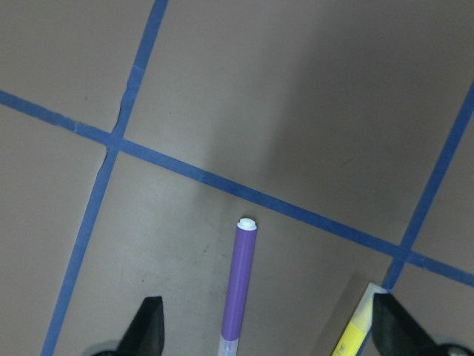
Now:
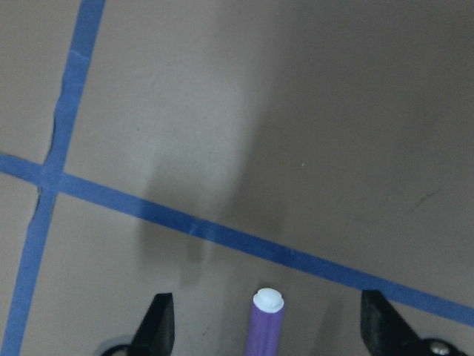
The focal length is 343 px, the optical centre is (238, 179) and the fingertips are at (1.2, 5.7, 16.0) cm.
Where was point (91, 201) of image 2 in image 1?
[138, 157]
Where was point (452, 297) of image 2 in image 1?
[367, 230]
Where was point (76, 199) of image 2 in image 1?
[129, 156]
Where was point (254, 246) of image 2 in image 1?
[239, 190]
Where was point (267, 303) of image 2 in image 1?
[246, 226]
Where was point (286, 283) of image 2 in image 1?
[259, 216]
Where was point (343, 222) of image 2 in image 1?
[295, 176]
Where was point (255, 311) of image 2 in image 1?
[238, 230]
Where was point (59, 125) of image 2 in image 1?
[123, 109]
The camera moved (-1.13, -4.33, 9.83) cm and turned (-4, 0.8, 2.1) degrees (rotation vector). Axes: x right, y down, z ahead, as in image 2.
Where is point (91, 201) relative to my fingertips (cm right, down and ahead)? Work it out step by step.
Match in image 1: (138, 157)
Lens distortion: small
With the camera's turn undone = (138, 157) rotated by (4, -0.8, -2.1) degrees = (131, 136)
Shift in y = 136 - 201 = -65 px
Pixels from centre = 136 - 179 = -43 px
Depth = (focal length * move down - pixels from centre * move ahead) / shift = (343 * (-4.33) - (-43) * 9.83) / (-65) = (-1485.19 - (-422.69)) / (-65) = -1062.5 / (-65) = 16.3 cm
Right of the camera = (x - centre x) * depth / focal length = (91 - 238) * 16.3 / 343 = -7.0 cm
Down from the camera = (y - centre y) * depth / focal length = (201 - 179) * 16.3 / 343 = 1.0 cm
From the fingertips = (right, down, depth) - fingertips = (-7.0, 1.0, 16.3) - (1.2, 5.7, 16.0) = (-8.2, -4.7, 0.3) cm
Between the fingers? no
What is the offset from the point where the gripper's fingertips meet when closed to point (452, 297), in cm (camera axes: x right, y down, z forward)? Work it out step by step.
Match in image 1: (367, 230)
Lens distortion: small
With the camera's turn undone = (367, 230) rotated by (4, -0.8, -2.1) degrees = (362, 201)
Shift in y = 201 - 297 = -96 px
Pixels from centre = 201 - 179 = 22 px
Depth = (focal length * move down - pixels from centre * move ahead) / shift = (343 * (-4.33) - 22 * 9.83) / (-96) = (-1485.19 - 216.26) / (-96) = -1701.45 / (-96) = 17.7 cm
Right of the camera = (x - centre x) * depth / focal length = (452 - 238) * 17.7 / 343 = 11.0 cm
Down from the camera = (y - centre y) * depth / focal length = (297 - 179) * 17.7 / 343 = 6.1 cm
From the fingertips = (right, down, depth) - fingertips = (11.0, 6.1, 17.7) - (1.2, 5.7, 16.0) = (9.8, 0.4, 1.7) cm
Between the fingers? no
